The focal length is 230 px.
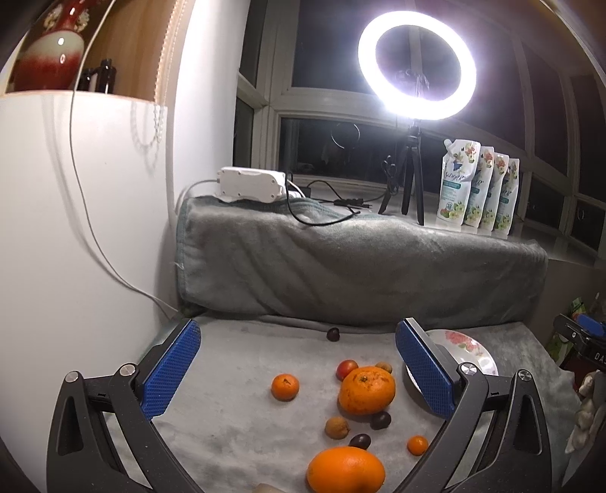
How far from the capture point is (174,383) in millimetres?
75

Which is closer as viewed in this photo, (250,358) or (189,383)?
(189,383)

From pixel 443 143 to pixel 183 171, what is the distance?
3.928 feet

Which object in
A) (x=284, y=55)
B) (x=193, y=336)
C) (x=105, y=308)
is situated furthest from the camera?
(x=284, y=55)

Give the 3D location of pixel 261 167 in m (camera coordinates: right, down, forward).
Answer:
(-0.171, -0.396, 1.031)

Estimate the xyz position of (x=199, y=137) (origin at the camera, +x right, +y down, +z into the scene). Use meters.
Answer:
(-0.209, -0.244, 0.420)

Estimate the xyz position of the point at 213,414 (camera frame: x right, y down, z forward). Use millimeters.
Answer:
(-109, 207, 231)

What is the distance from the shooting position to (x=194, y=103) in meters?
0.367

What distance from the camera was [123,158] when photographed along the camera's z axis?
9.26 inches

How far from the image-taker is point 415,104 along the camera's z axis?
35.8cm

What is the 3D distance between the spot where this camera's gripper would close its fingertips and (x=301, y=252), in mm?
236

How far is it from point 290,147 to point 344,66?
50.3cm

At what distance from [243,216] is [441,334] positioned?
1.349ft

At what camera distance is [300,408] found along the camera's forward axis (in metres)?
0.257

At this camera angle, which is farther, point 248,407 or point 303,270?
point 303,270

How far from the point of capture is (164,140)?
320 mm

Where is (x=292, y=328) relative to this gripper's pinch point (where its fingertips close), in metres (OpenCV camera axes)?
(-0.010, 0.104, 0.277)

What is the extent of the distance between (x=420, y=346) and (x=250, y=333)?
1.147ft

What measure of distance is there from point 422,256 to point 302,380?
268 mm

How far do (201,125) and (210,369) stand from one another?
0.469 m

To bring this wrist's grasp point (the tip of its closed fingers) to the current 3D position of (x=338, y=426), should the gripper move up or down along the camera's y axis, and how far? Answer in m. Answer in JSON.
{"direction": "down", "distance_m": 0.168}

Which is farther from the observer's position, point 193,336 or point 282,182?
point 282,182

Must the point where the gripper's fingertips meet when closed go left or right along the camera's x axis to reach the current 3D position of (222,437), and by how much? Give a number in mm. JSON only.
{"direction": "left", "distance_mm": 90}

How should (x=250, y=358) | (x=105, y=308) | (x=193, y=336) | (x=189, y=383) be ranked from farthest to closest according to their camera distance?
(x=250, y=358) → (x=189, y=383) → (x=105, y=308) → (x=193, y=336)

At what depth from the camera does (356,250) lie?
0.348m

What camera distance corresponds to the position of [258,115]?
3.025 feet

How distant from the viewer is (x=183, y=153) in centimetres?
37.5
